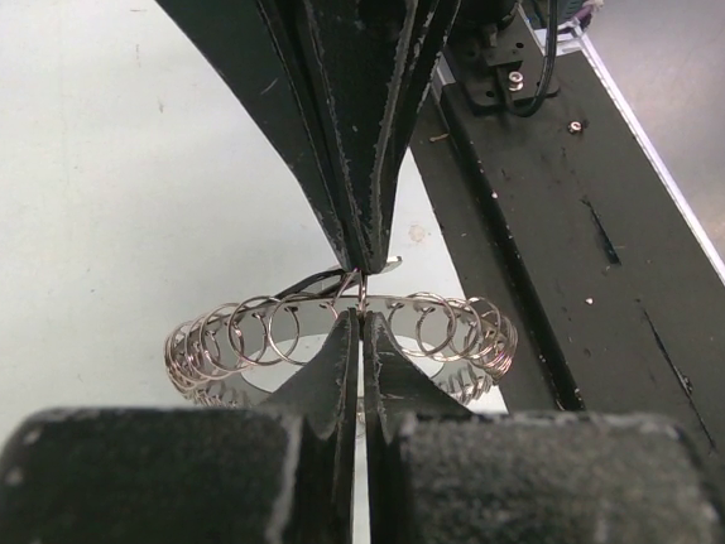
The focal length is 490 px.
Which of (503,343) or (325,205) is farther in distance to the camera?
(503,343)

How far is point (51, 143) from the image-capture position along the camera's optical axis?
1.101ft

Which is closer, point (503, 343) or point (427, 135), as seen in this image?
point (503, 343)

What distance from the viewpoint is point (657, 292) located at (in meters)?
0.301

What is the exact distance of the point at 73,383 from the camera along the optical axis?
27.5 cm

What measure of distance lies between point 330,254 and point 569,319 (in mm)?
150

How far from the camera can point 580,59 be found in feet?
1.218

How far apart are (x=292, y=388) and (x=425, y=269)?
0.225 metres

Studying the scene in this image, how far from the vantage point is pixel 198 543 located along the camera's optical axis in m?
0.030

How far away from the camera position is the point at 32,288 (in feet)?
0.970

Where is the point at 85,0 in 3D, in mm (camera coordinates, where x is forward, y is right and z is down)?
(388, -221, -217)

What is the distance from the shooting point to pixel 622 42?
0.386 meters

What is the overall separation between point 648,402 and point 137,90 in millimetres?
393

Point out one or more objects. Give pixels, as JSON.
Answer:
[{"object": "keyring", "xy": [243, 336]}]

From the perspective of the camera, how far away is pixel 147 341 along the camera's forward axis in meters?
0.285

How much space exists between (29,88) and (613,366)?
1.427ft

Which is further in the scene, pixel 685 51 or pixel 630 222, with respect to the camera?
pixel 685 51

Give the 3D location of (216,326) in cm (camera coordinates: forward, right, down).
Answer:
(17.1, -5.0, 1.9)
